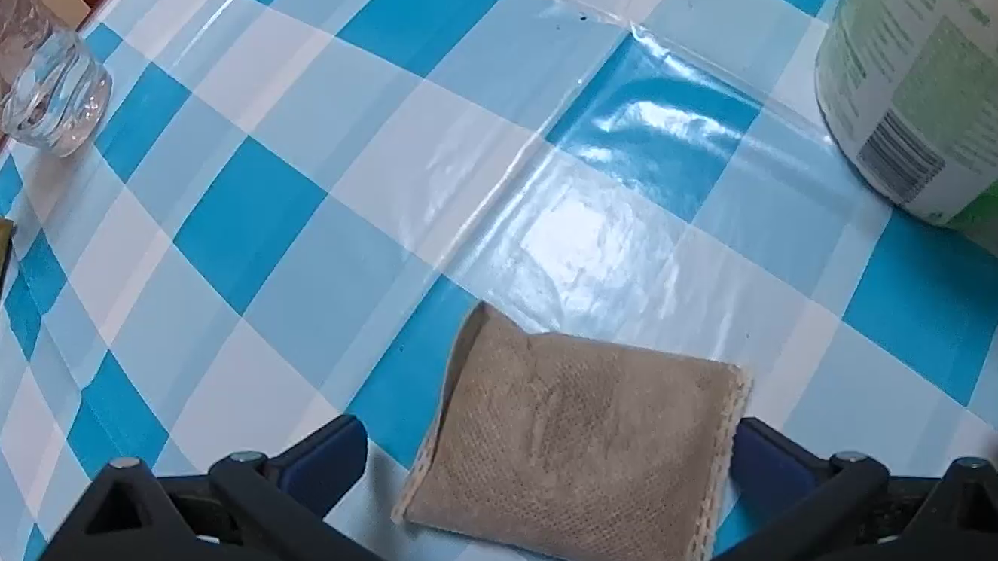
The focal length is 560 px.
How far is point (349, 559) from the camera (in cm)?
6.6
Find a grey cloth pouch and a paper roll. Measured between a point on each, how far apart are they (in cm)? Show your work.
Grey cloth pouch: at (590, 453), depth ≈ 14.3 cm
Paper roll: at (991, 38), depth ≈ 8.8 cm
Difference in the image plane ≈ 13.4 cm
Depth difference = 14.3 - 8.8 = 5.5 cm
Total distance = sqrt(difference in the image plane^2 + depth difference^2) = sqrt(13.4^2 + 5.5^2) = 14.5 cm
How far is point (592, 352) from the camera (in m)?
0.15
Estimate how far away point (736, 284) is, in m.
0.16
